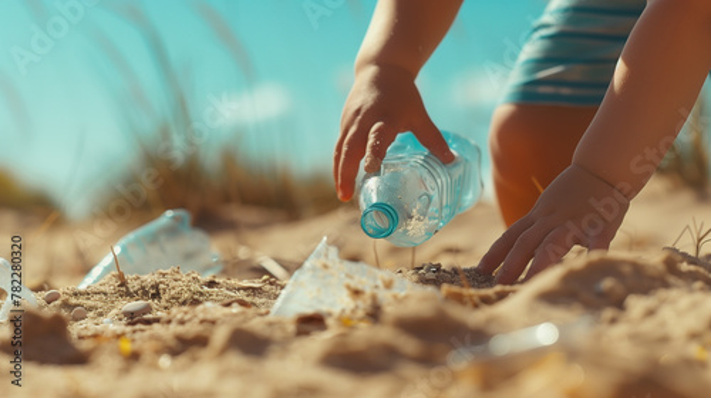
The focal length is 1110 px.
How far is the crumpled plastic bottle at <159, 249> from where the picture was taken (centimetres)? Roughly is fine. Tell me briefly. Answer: Estimated at 116 cm.
